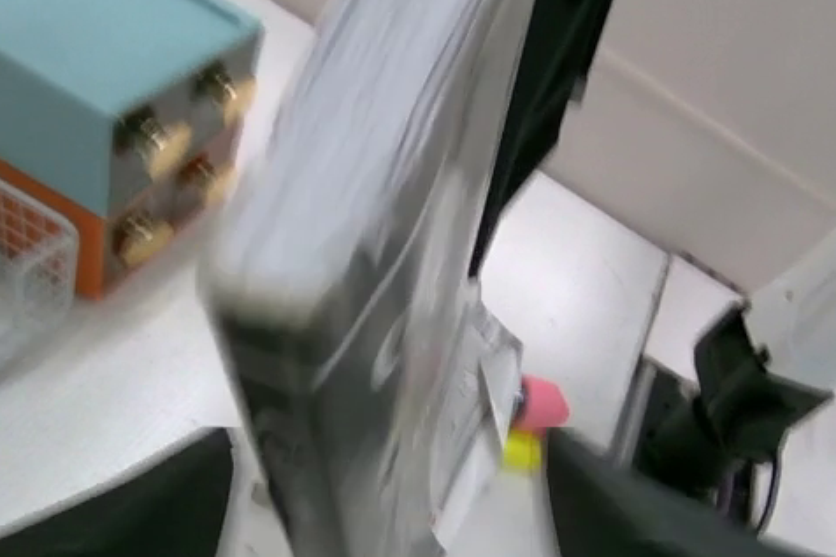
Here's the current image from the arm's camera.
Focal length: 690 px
(1) What is the remaining forward travel for the fingers to reach the teal box seen at (48, 44)?
Solution: around 10.8 in
(2) Which way should I jog the tool to line it up with the teal box seen at (48, 44), left or right?
Solution: left
